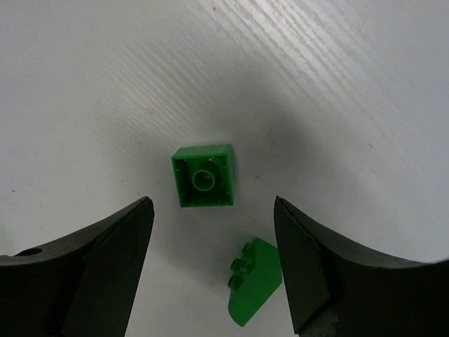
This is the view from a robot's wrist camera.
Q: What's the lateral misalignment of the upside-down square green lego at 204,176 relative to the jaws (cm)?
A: Left by 0.5 cm
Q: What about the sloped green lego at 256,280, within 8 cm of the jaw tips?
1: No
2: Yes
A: 2
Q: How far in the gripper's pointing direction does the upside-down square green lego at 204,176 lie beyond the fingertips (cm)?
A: 1.7 cm
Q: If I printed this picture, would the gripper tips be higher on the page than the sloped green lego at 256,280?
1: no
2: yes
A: 2
